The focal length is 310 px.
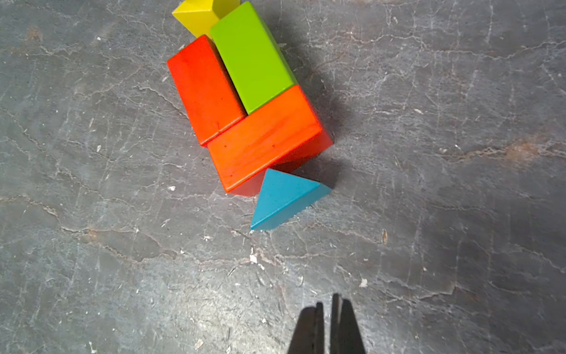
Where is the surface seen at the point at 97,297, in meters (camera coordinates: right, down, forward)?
(-0.118, 0.072, 0.222)

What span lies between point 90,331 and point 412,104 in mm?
240

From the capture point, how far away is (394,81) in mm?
175

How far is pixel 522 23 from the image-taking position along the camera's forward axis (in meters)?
0.15

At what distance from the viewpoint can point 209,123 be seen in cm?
17.8

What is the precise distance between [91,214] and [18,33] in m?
0.19

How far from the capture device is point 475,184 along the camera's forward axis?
6.02 inches

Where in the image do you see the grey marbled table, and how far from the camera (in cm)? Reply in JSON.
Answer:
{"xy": [505, 174], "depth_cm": 14.9}

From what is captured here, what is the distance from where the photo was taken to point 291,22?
204 mm

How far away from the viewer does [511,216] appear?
0.477 ft

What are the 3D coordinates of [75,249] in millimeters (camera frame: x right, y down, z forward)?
(-140, 45, 235)

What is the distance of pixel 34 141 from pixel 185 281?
172mm

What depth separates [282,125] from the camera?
16.3cm

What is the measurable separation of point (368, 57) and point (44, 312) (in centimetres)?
26.6

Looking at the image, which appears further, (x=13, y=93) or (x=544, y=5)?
(x=13, y=93)

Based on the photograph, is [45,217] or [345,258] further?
[45,217]

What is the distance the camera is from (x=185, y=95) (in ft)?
0.61
